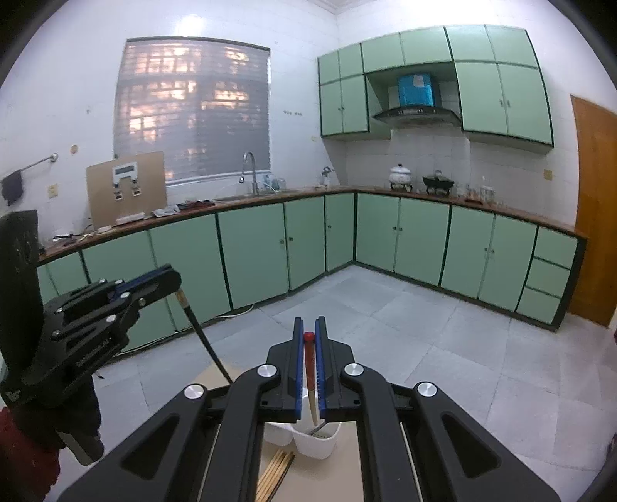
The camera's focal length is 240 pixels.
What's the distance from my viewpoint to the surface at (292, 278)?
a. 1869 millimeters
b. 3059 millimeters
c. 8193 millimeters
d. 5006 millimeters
a
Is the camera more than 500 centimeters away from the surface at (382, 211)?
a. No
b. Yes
a
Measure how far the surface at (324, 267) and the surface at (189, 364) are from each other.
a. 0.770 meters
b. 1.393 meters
b
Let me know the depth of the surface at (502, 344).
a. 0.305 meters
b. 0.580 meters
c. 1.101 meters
c
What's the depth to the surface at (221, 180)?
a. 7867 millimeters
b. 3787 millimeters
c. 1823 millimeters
c
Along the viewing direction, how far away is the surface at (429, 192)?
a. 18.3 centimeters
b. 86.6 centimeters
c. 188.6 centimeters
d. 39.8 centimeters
c
